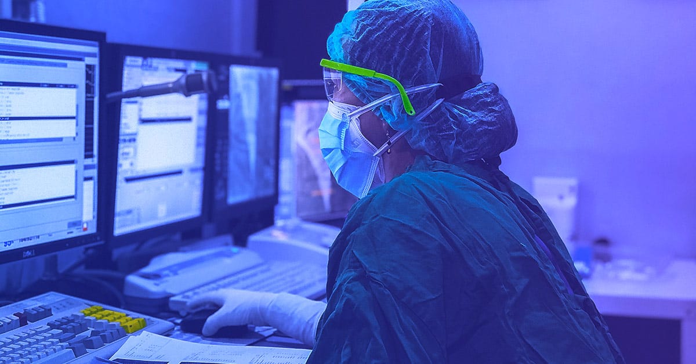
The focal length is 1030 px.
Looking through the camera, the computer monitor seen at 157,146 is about 6 feet away.
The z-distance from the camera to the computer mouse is 5 feet.
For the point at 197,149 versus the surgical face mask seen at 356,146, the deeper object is the point at 197,149.
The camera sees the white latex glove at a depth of 5 feet.
